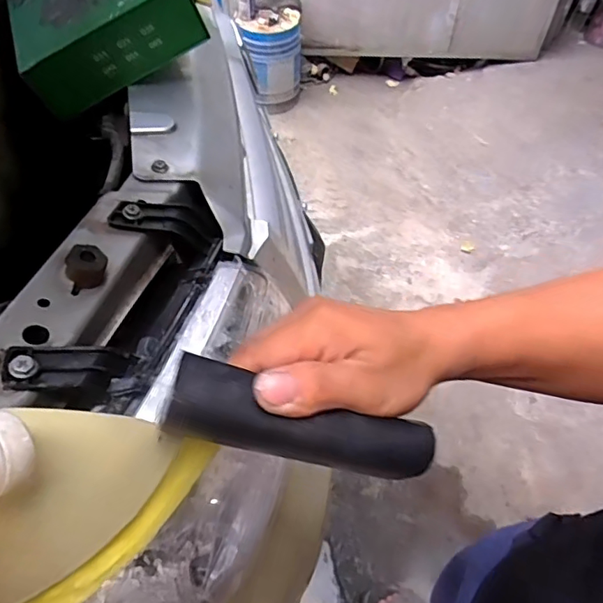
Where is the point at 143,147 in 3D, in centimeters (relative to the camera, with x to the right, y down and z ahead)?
(-13.9, -13.6, 46.3)

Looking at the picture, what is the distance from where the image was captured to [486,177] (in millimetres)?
2122

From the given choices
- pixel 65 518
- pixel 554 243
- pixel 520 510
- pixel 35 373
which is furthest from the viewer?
pixel 554 243

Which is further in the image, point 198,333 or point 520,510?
point 520,510

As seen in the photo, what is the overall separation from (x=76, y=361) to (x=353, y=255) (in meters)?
1.62

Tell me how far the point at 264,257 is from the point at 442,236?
1.60 meters

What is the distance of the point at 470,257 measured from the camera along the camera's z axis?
1866mm

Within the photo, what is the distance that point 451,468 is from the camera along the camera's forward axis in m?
1.38

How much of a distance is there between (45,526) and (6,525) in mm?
16

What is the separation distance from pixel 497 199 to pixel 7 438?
6.902 feet

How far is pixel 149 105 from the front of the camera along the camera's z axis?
494 mm

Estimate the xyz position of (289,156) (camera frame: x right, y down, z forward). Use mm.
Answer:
(-49, -614, 2226)

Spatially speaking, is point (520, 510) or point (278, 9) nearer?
point (520, 510)

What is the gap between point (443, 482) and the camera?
1.36 m

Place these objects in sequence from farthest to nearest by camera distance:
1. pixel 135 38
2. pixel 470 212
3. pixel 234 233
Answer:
pixel 470 212, pixel 135 38, pixel 234 233

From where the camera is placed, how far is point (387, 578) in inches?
48.06

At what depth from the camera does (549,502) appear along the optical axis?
1.31 meters

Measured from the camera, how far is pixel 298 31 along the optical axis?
2.31 metres

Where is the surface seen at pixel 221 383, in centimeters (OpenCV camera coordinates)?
(-3.8, 3.9, 25.2)

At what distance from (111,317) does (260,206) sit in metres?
0.48

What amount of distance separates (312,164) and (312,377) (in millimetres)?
2064

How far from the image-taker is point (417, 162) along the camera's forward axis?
2.26 meters

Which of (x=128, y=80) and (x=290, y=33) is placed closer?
(x=128, y=80)
